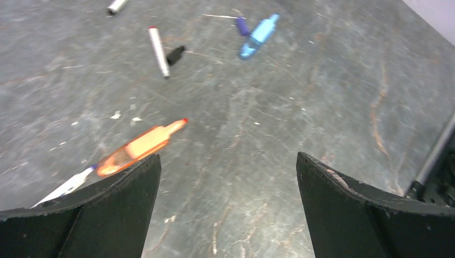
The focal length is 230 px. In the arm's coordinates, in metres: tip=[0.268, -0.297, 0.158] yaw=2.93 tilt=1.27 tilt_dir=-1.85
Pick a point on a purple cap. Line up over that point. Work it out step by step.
Purple cap: pixel (241, 23)
Spot straight below the gripper: (206, 189)
Gap right in the picture ≈ 0.046 m
Gap up in the picture ≈ 0.256 m
Picture right, in the arm's axes = (cos(yaw), sin(yaw)) = (cos(2.93), sin(2.93)) = (-0.978, 0.210)
Picture up, in the arm's axes = (-sin(yaw), cos(yaw)) = (-0.210, -0.978)
Move = gap right × picture right + gap up × picture up = 0.046 × (-0.978, 0.210) + 0.256 × (-0.210, -0.978) = (-0.099, -0.241) m
Target = tip + move = (0.268, -0.297) + (-0.099, -0.241) = (0.169, -0.538) m
Distance to move = √((-0.099)² + (-0.241)²) = 0.261 m
Lined up before the move (within 0.02 m)? 0.261 ≥ 0.02, so no
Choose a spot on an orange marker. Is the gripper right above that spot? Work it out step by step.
Orange marker: pixel (151, 141)
Spot straight below the gripper: (206, 189)
Gap right in the picture ≈ -0.069 m
Gap up in the picture ≈ 0.053 m
Picture right, in the arm's axes = (cos(yaw), sin(yaw)) = (cos(2.93), sin(2.93)) = (-0.978, 0.210)
Picture up, in the arm's axes = (-sin(yaw), cos(yaw)) = (-0.210, -0.978)
Move = gap right × picture right + gap up × picture up = -0.069 × (-0.978, 0.210) + 0.053 × (-0.210, -0.978) = (0.056, -0.066) m
Target = tip + move = (0.268, -0.297) + (0.056, -0.066) = (0.324, -0.363) m
Distance to move = √(0.056² + (-0.066)²) = 0.087 m
Lined up (within 0.02 m)? 0.087 ≥ 0.02, so no
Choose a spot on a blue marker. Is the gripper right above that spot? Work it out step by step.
Blue marker: pixel (264, 29)
Spot straight below the gripper: (206, 189)
Gap right in the picture ≈ 0.083 m
Gap up in the picture ≈ 0.246 m
Picture right, in the arm's axes = (cos(yaw), sin(yaw)) = (cos(2.93), sin(2.93)) = (-0.978, 0.210)
Picture up, in the arm's axes = (-sin(yaw), cos(yaw)) = (-0.210, -0.978)
Move = gap right × picture right + gap up × picture up = 0.083 × (-0.978, 0.210) + 0.246 × (-0.210, -0.978) = (-0.133, -0.223) m
Target = tip + move = (0.268, -0.297) + (-0.133, -0.223) = (0.135, -0.520) m
Distance to move = √((-0.133)² + (-0.223)²) = 0.260 m
Lined up (within 0.02 m)? 0.260 ≥ 0.02, so no
